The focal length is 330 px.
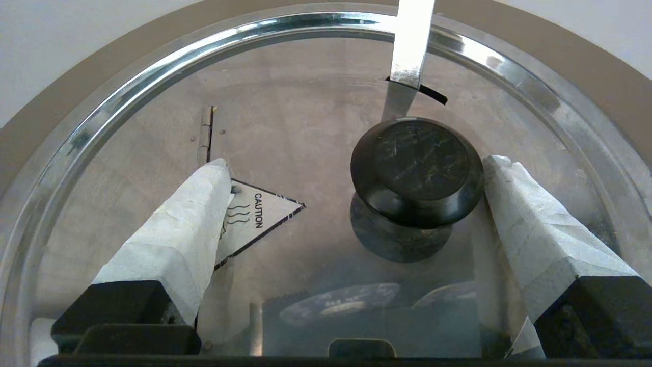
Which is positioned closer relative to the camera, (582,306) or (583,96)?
(582,306)

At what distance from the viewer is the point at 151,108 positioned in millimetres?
168

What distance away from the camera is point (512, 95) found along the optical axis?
0.16 meters

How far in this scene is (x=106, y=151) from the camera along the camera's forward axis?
15.5 centimetres

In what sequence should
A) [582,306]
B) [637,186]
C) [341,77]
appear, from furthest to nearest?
1. [341,77]
2. [637,186]
3. [582,306]

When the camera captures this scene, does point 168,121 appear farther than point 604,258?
Yes

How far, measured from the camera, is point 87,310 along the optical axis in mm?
73

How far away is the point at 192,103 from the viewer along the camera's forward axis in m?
0.17

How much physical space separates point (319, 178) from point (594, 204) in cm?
11.2

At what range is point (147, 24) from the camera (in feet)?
0.65

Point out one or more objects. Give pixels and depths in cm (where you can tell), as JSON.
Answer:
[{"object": "small engraved caution triangle", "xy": [260, 219]}, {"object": "thin hooked steel ladle handle", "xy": [412, 41]}, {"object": "round flat stainless lid", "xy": [305, 128], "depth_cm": 16.0}, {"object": "central black knob", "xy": [417, 174]}]

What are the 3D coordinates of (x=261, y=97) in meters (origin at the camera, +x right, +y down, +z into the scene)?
(-0.034, -0.047, 0.170)

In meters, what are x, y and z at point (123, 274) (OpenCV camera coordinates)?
(-0.050, 0.021, 0.081)

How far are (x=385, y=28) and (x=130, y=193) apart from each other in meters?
0.16

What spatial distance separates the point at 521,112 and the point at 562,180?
0.124 feet

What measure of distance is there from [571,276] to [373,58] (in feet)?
0.45

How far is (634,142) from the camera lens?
0.456 feet

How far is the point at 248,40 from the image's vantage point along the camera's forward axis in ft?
0.61
